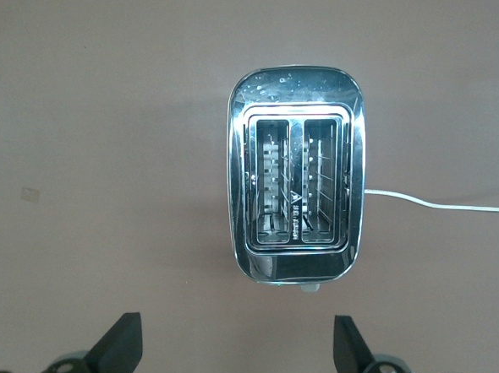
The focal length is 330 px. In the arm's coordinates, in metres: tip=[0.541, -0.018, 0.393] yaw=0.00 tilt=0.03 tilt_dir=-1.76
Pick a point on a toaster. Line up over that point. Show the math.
Toaster: pixel (294, 198)
Spot straight below the gripper: (252, 228)
Gap right in the picture ≈ 0.049 m
Gap up in the picture ≈ 0.033 m
Picture right, in the arm's axes = (cos(yaw), sin(yaw)) = (cos(0.00), sin(0.00)) = (1.000, 0.000)
Picture up, in the arm's axes = (-sin(yaw), cos(yaw)) = (0.000, 1.000)
Move = gap right × picture right + gap up × picture up = 0.049 × (1.000, 0.000) + 0.033 × (0.000, 1.000) = (0.049, 0.033) m
Target = tip + move = (0.541, -0.018) + (0.049, 0.033) = (0.590, 0.015) m
Length of the move = √(0.049² + 0.033²) = 0.059 m
Lined up to begin with (within 0.02 m)? 0.059 ≥ 0.02, so no
